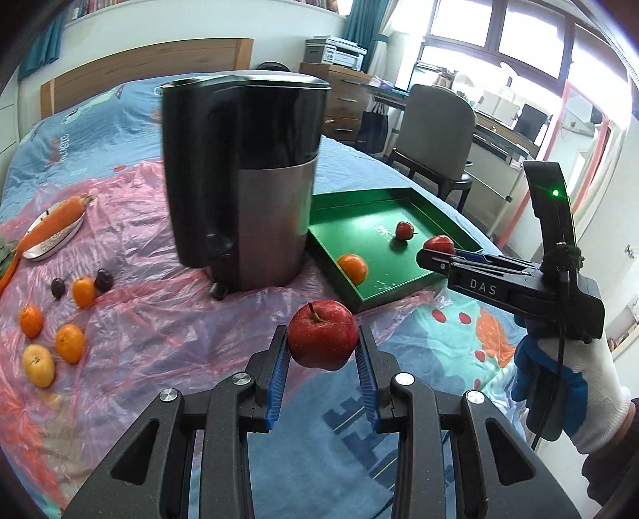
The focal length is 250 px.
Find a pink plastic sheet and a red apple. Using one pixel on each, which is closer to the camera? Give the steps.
Pink plastic sheet: at (156, 334), depth ≈ 21.2 cm
Red apple: at (322, 330), depth ≈ 10.1 cm
Comparison: 10.1 < 21.2
Closer to the camera: red apple
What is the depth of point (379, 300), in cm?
27.9
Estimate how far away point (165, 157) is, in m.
0.117
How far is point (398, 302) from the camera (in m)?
0.300
